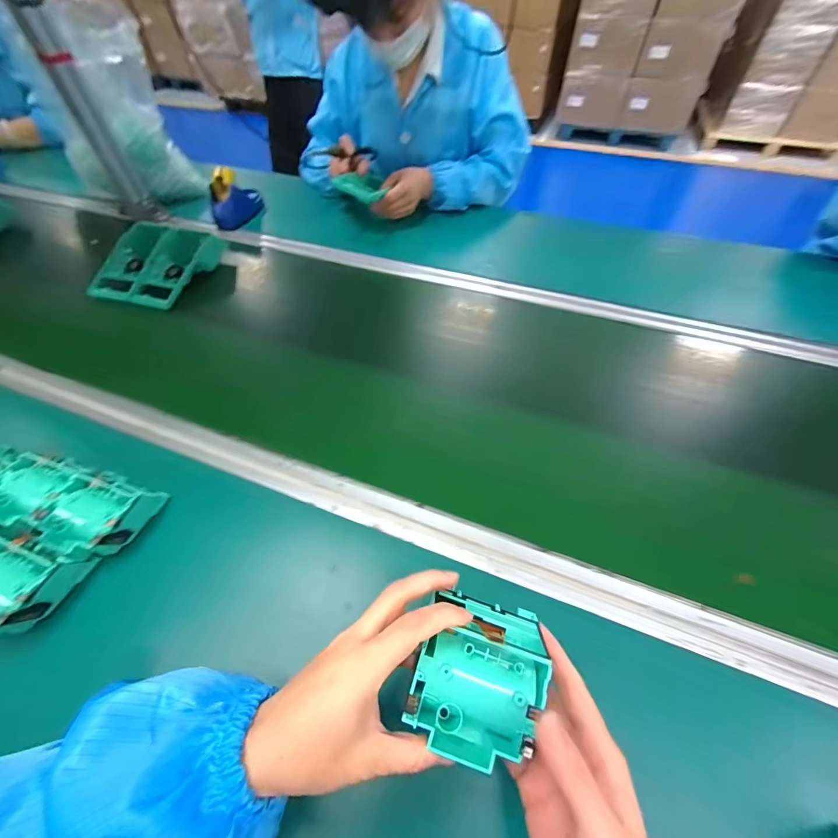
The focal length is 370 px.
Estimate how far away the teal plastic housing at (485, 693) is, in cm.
22.3
